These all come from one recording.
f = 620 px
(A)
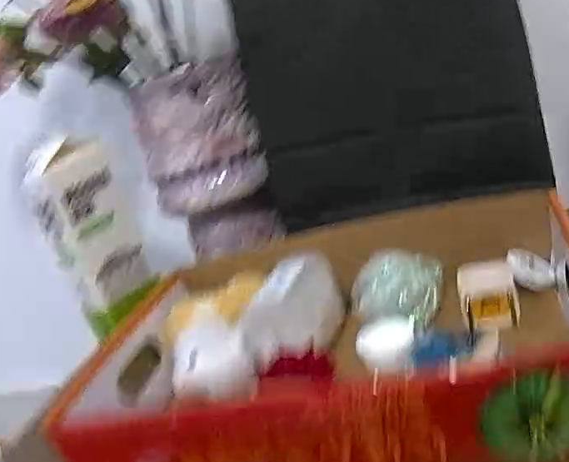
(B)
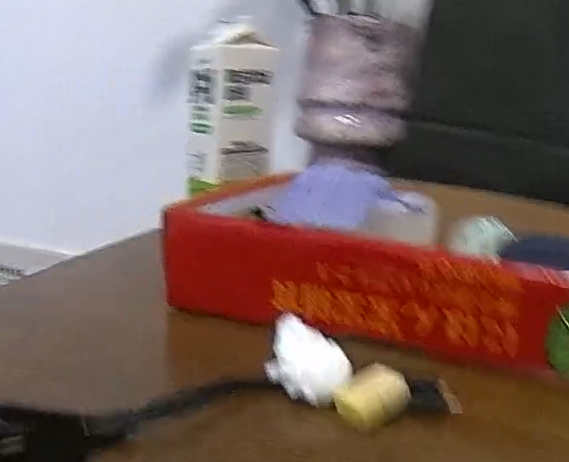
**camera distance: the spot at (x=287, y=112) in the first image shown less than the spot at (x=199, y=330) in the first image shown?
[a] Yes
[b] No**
[b] No

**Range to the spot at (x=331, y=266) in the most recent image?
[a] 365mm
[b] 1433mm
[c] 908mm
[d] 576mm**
[a] 365mm

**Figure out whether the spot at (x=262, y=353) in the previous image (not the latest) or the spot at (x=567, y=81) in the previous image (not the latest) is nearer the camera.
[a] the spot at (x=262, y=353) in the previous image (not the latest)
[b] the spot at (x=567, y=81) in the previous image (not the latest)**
[a] the spot at (x=262, y=353) in the previous image (not the latest)

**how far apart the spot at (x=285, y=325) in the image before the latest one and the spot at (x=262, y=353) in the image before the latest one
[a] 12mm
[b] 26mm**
[b] 26mm

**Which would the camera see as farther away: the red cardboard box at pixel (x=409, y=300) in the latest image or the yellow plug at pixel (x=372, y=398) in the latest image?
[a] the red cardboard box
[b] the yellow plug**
[a] the red cardboard box

